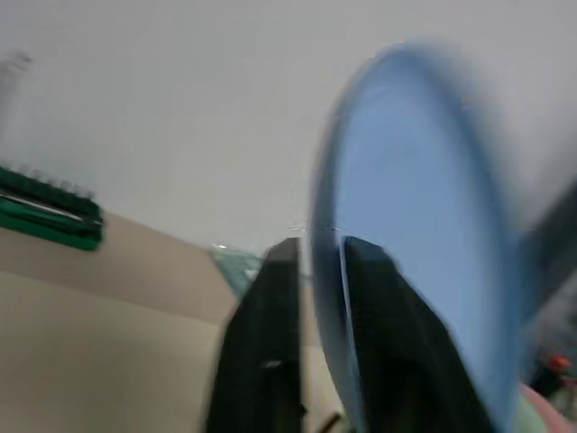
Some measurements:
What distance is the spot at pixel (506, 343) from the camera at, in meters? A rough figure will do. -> 0.19 meters
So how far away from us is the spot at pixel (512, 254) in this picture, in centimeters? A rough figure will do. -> 21 centimeters
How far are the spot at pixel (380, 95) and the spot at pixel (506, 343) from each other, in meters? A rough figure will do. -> 0.15 meters
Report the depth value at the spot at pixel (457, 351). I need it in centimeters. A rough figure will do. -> 7 centimeters
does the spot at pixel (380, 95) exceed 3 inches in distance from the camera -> Yes
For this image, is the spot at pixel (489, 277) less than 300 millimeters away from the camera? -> Yes
